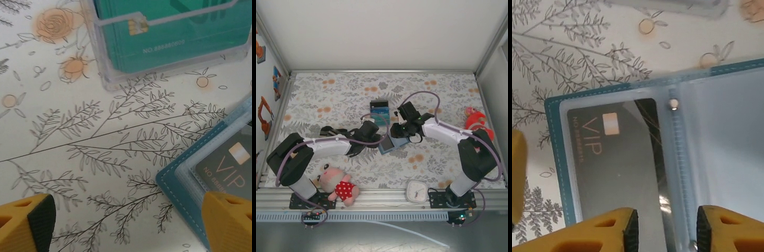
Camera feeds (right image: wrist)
sideways alignment to the dark card at column 613, row 159	1.1 inches to the left
the dark card at column 613, row 159 distance along gripper axis	2.4 inches
